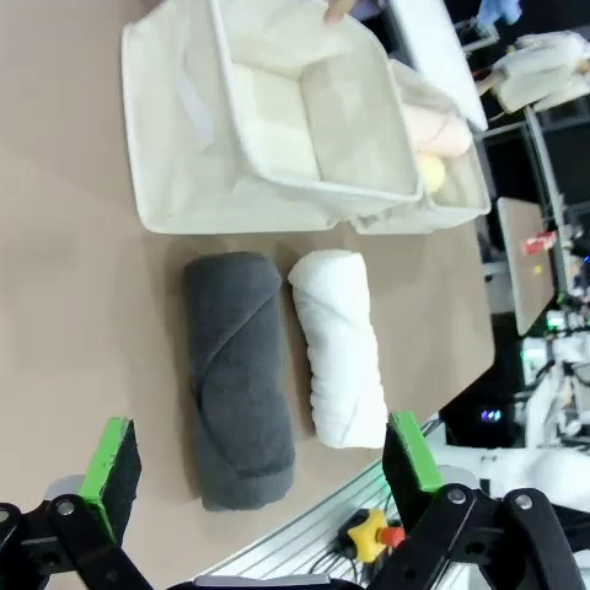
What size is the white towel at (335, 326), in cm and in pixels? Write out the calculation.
Physical size ≈ 20.5 cm
Edges: (324, 251), (353, 446)
Size in the image = sqrt((353 - 324)^2 + (446 - 251)^2) = 197 px
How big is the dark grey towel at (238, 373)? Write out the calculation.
Physical size ≈ 20.5 cm
Edges: (229, 253), (249, 508)
Size in the image = sqrt((249 - 229)^2 + (508 - 253)^2) = 256 px
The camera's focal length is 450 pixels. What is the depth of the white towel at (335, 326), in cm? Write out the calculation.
Distance = focal length * physical size / size in the image = 450 * 20.5 / 197 = 46.8 cm
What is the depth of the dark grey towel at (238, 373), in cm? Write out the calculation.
Distance = focal length * physical size / size in the image = 450 * 20.5 / 256 = 36.0 cm
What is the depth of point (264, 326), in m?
0.358
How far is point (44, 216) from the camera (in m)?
0.308
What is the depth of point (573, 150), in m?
2.999
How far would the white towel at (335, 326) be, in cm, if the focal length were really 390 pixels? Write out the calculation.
Distance = focal length * physical size / size in the image = 390 * 20.5 / 197 = 40.6 cm
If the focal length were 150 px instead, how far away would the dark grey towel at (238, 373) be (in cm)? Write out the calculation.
Distance = focal length * physical size / size in the image = 150 * 20.5 / 256 = 12.0 cm
